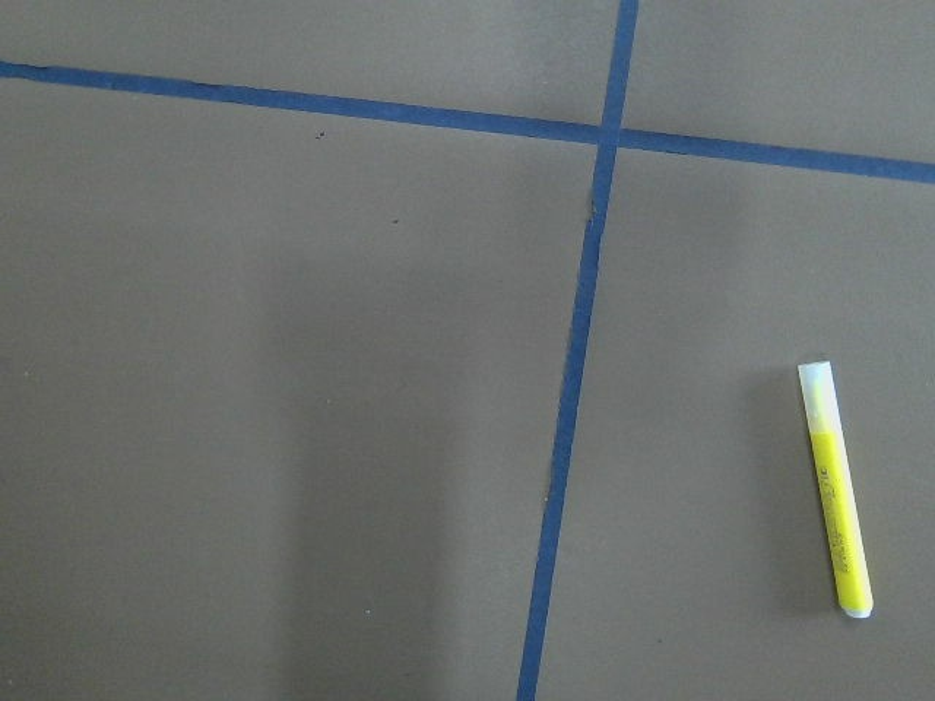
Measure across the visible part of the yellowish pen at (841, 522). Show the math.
True size ≈ 13.4 cm
Opposite edges: (813, 364), (858, 617)
Size in pixels = √((858 − 813)² + (617 − 364)²) = 257 px
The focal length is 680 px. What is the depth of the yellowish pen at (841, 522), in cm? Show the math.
Distance = focal length × true size ÷ size in pixels = 680 × 13.4 ÷ 257 = 35.5 cm
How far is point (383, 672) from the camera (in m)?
0.38
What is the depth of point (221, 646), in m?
0.38
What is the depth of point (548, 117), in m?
0.37
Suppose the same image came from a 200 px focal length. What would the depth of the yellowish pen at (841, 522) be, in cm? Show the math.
Distance = focal length × true size ÷ size in pixels = 200 × 13.4 ÷ 257 = 10.4 cm
